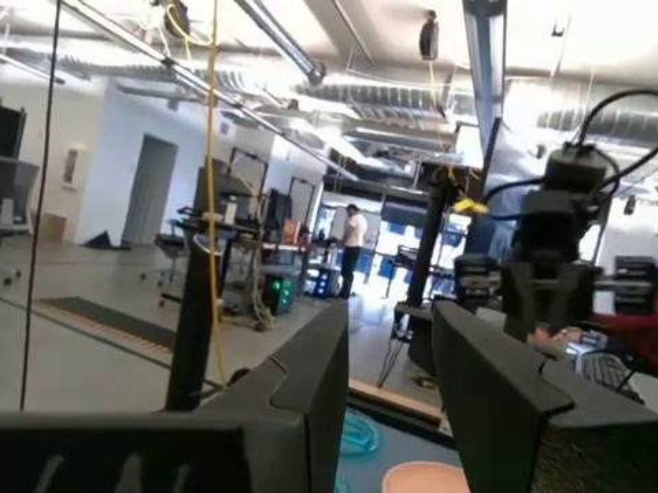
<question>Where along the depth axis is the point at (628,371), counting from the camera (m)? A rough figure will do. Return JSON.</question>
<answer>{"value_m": 1.2}</answer>
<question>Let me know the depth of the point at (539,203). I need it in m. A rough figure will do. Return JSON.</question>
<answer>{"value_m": 0.4}</answer>
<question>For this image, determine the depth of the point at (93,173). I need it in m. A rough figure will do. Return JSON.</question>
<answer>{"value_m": 5.7}</answer>
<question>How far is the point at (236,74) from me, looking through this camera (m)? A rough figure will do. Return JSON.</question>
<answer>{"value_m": 4.7}</answer>
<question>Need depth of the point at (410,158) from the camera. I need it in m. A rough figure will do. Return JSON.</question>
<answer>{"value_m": 5.4}</answer>
